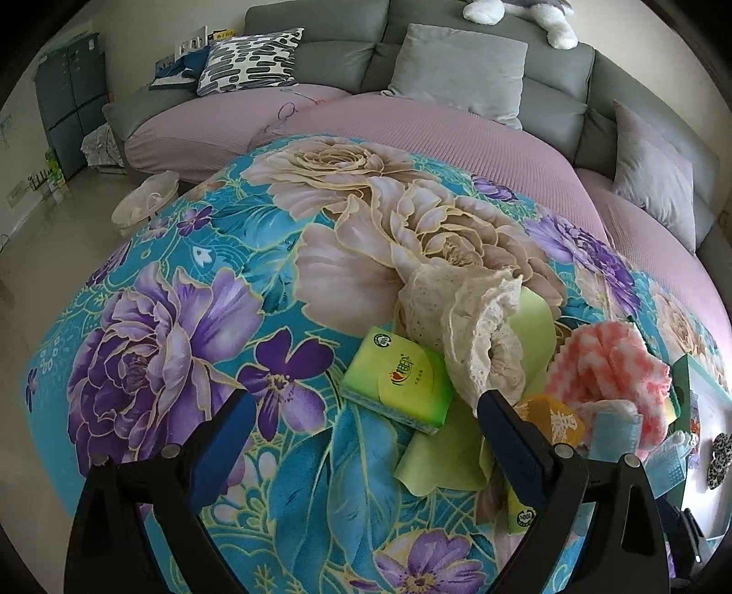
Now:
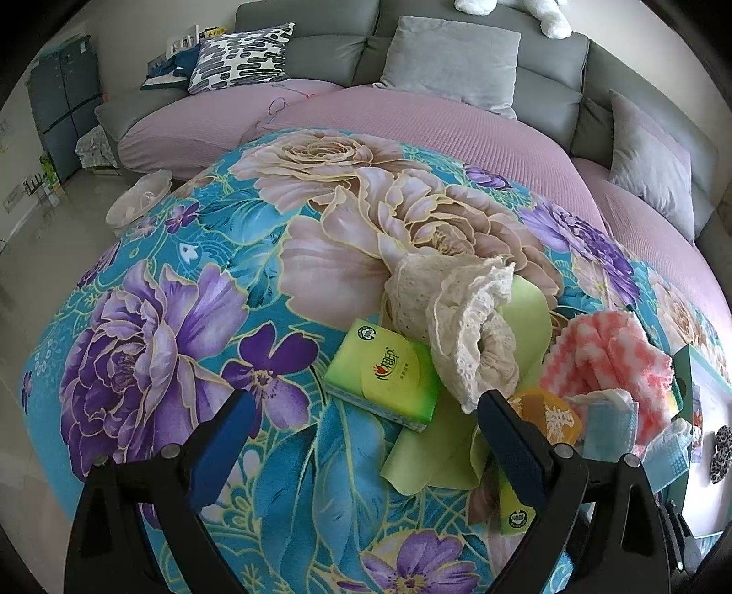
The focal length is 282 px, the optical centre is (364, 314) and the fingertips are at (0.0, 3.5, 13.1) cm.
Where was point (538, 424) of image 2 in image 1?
[539, 425]
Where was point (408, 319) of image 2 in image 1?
[422, 327]
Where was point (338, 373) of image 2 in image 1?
[355, 379]
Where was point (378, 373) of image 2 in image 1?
[394, 379]
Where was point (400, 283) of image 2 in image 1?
[415, 293]
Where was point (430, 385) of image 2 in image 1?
[443, 391]
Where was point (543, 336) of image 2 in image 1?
[548, 345]
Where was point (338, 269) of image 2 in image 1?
[352, 277]
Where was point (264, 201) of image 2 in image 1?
[278, 208]
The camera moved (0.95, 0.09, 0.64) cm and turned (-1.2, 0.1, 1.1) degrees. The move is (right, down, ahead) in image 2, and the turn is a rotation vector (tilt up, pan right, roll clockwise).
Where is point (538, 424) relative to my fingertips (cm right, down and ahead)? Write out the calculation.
In image 1: (539, 425)
Lens distortion: too large to triangulate
Estimated depth ~ 12.2 cm
Right of the camera ~ 9.4 cm
Down from the camera ~ 5.9 cm
From the fingertips = (right, down, depth) - fingertips = (9.4, 5.9, 12.2) - (0.0, 3.5, 13.1) = (9.4, 2.4, -0.9) cm
Between the fingers? no
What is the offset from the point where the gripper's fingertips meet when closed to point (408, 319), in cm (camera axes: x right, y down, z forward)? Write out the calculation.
In image 1: (422, 327)
Lens distortion: small
Without the rotation = (422, 327) rotated by (1.2, -0.1, -1.1) degrees = (422, 320)
Disparity in x = 422 - 408 = 14 px
Pixels from centre = 422 - 364 = 58 px
Depth = (focal length * move right - pixels from centre * move ahead) / disparity = (282 * 0.95 - 58 * 0.64) / 14 = (267.9 - 37.12) / 14 = 230.78 / 14 = 16.5 cm
Right of the camera = (x - centre x) * depth / focal length = (408 - 364) * 16.5 / 282 = 2.6 cm
Down from the camera = (y - centre y) * depth / focal length = (319 - 314) * 16.5 / 282 = 0.3 cm
From the fingertips = (right, down, depth) - fingertips = (2.6, 0.3, 16.5) - (0.0, 3.5, 13.1) = (2.6, -3.2, 3.4) cm
Between the fingers? no
